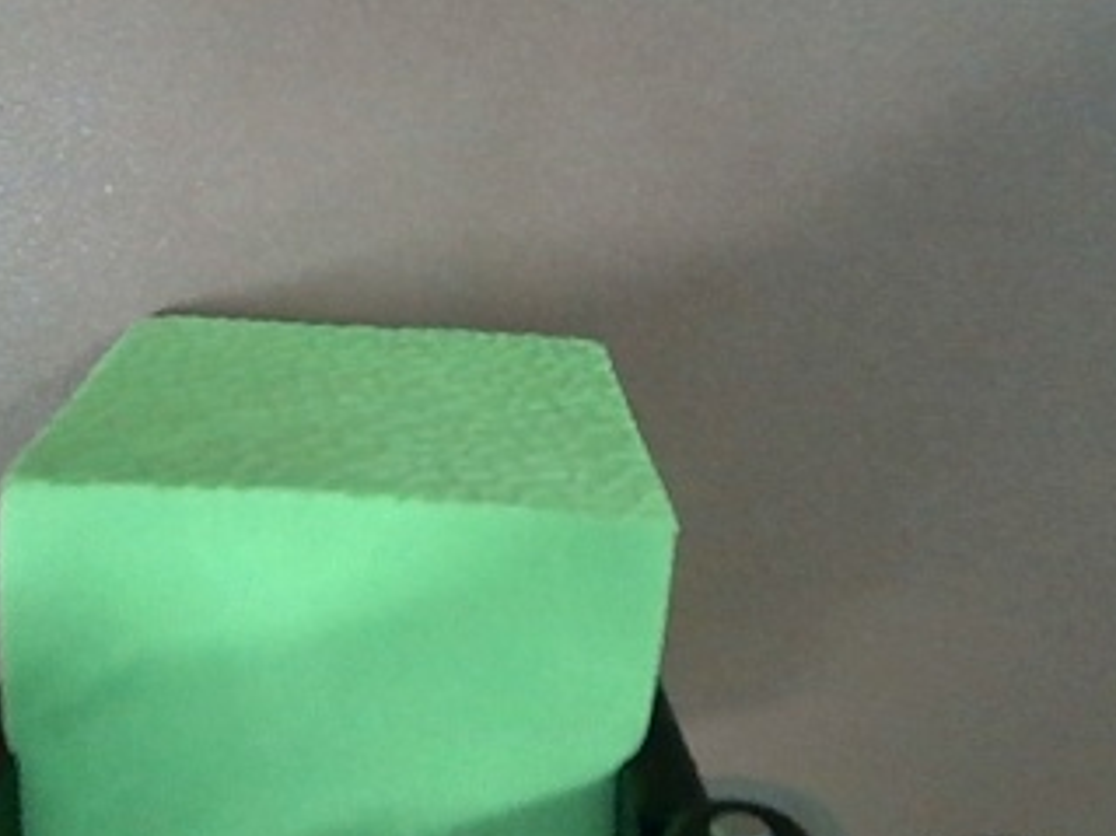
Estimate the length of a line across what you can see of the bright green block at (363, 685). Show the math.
Actual size ≈ 5.9 cm
Edge pixels: (5, 685), (652, 685)
Apparent size = 652 − 5 = 647 px
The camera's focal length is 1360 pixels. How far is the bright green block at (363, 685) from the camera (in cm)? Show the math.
Distance = focal length × actual size ÷ apparent size = 1360 × 5.9 ÷ 647 = 12.4 cm
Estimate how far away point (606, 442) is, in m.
0.142
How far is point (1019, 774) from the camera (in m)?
0.189
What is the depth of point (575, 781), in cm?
12.5
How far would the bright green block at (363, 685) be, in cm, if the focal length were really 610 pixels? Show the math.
Distance = focal length × actual size ÷ apparent size = 610 × 5.9 ÷ 647 = 5.6 cm
